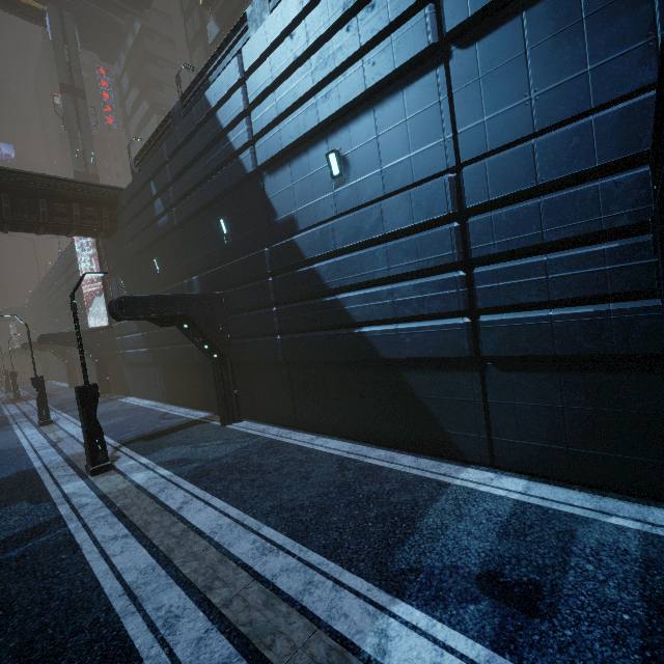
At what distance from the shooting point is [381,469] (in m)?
7.33

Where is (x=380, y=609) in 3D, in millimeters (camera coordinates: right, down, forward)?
(566, 3256, 3895)

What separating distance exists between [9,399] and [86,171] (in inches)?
942

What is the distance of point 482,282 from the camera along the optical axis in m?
6.19

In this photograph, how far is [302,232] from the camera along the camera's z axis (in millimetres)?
9359

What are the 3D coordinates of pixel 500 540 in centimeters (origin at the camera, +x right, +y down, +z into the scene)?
(241, 297, 474)

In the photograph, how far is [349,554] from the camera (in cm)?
486

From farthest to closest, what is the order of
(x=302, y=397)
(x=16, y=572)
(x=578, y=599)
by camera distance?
(x=302, y=397)
(x=16, y=572)
(x=578, y=599)

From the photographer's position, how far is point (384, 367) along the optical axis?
8.19 metres

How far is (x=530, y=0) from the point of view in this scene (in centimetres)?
537

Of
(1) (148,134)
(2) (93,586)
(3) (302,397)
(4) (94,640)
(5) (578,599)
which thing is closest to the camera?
(5) (578,599)

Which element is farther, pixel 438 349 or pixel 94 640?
pixel 438 349

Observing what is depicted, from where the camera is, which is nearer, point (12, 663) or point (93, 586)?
point (12, 663)

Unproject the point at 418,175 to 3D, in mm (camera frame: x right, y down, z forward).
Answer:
(1826, -3290, 6996)

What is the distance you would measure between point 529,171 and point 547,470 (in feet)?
17.2

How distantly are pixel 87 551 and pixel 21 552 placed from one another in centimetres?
141

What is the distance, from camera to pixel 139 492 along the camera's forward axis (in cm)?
775

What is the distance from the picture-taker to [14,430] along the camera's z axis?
16.6 metres

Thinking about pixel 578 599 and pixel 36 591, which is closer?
pixel 578 599

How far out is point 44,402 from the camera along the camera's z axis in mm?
16547

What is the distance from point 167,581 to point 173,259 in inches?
538

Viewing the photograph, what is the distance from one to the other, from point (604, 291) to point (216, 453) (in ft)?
31.8

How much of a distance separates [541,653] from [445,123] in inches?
311
